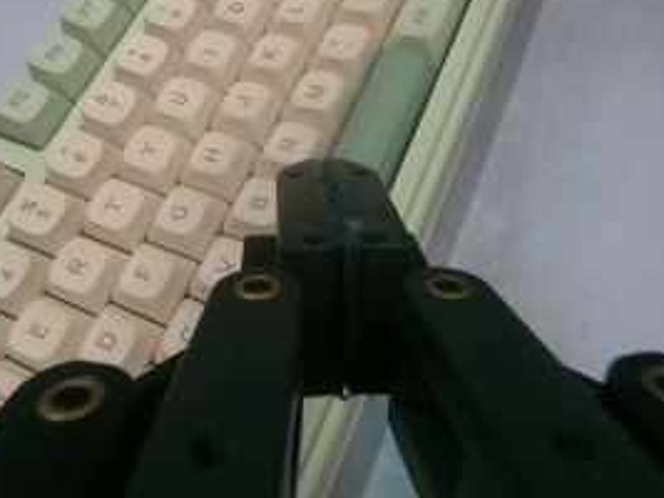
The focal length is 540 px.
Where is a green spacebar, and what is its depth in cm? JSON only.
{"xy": [396, 88], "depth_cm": 14.9}
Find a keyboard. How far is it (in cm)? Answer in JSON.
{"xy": [237, 61], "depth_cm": 16.5}
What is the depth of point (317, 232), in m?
0.09
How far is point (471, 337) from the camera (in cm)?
6.8
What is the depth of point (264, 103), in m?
0.15
